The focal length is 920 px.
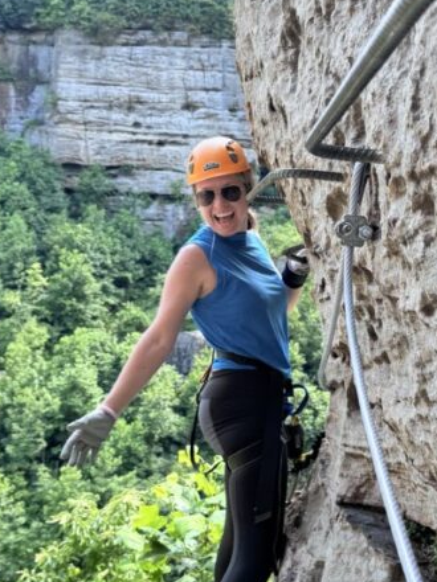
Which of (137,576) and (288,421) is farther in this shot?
(137,576)

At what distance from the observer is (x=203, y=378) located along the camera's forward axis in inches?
112

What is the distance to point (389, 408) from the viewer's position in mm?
1972

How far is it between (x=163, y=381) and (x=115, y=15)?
12404mm

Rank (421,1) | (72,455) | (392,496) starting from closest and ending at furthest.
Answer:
(421,1), (392,496), (72,455)

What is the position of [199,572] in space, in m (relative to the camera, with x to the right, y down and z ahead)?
(-0.07, 1.09, 3.62)

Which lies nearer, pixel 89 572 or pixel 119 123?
pixel 89 572

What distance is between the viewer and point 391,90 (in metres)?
1.64

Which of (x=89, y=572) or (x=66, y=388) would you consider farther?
(x=66, y=388)

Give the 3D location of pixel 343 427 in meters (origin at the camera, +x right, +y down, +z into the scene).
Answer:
(0.36, 0.39, 2.59)

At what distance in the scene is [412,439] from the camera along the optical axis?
186cm

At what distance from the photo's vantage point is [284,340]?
2722 millimetres

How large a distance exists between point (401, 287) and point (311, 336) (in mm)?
17959

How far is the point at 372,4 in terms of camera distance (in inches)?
71.3

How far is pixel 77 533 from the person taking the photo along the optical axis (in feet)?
18.2

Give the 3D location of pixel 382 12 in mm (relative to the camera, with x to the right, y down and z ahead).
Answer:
(323, -551, 1766)

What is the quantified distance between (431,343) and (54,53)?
26532 millimetres

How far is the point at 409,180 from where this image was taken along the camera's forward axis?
62.5 inches

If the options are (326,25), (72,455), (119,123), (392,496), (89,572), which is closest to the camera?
(392,496)

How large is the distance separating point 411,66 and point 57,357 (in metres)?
19.9

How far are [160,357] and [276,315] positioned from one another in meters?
0.39

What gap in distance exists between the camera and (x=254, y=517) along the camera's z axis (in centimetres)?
266

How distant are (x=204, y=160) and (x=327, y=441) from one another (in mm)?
944
